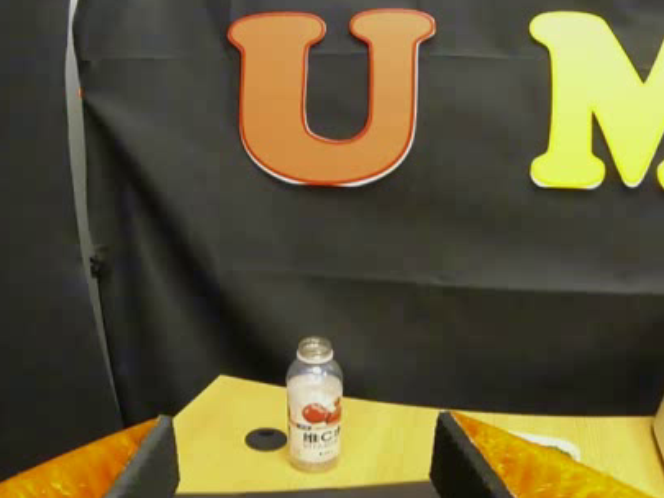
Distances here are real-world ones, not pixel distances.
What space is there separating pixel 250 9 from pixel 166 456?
78.4 centimetres

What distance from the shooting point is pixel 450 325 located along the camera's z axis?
0.78m

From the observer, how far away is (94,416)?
0.96 meters

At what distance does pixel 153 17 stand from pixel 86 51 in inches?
5.71

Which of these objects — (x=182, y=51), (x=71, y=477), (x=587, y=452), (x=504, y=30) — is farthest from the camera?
(x=182, y=51)

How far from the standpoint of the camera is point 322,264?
2.608 ft

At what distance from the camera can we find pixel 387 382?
32.44 inches

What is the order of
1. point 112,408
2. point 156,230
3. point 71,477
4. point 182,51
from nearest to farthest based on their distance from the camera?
point 71,477 < point 182,51 < point 156,230 < point 112,408

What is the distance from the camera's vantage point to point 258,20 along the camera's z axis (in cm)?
73.2

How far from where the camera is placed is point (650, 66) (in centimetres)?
62.8

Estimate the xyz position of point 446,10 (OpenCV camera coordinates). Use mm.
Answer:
(171, -393, 680)

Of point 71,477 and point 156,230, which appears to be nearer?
point 71,477

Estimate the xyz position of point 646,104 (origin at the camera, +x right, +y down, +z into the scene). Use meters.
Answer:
(0.466, -0.232, 0.643)

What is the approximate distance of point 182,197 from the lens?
81.0 cm

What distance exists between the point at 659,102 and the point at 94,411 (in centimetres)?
119.8

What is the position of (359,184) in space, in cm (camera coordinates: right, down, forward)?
(4.1, -10.7, 75.8)

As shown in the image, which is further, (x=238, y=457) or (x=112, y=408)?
(x=112, y=408)

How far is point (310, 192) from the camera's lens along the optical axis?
0.77m

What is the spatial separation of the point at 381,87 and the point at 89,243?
600 mm

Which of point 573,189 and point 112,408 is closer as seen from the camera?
point 573,189

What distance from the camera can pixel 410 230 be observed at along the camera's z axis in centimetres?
75.9

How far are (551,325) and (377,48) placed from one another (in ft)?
1.77

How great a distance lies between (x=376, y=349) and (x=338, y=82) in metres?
0.47
